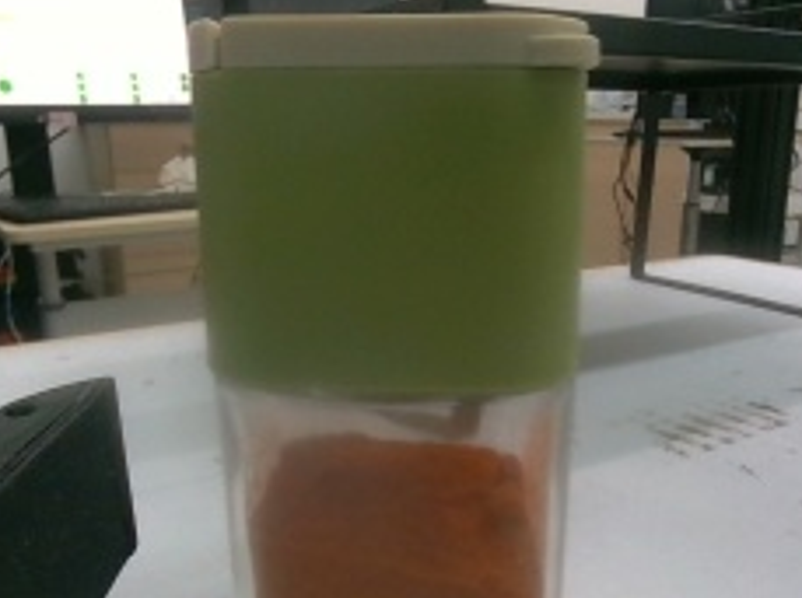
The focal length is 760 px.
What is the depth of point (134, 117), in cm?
149.3
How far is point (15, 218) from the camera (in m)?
1.22
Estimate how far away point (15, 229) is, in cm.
114.6
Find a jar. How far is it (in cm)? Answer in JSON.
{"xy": [397, 386], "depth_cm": 11.1}
